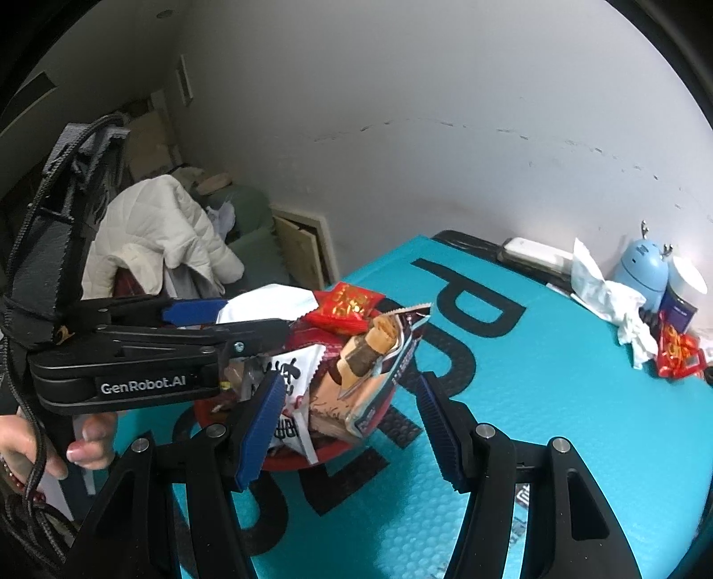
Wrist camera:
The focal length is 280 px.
How much is the distance from the surface at <274, 225> to the surface at <387, 374>? Measure in millimeters. Roughly is fine.
1021 mm
Now determine: the surface at <295, 77> or the surface at <274, 225>, which is farther from the camera?
The surface at <274, 225>
Let me know whether the surface at <168, 165> is farther from the camera than 4800 mm. Yes or no?
No
In this image, which is closer: the surface at <444, 312> or the surface at <387, 374>?
The surface at <387, 374>
Length of the straight line joining the surface at <295, 77> and the surface at <168, 165>? Measure in millimeters. Roughly is fine.
2449 mm
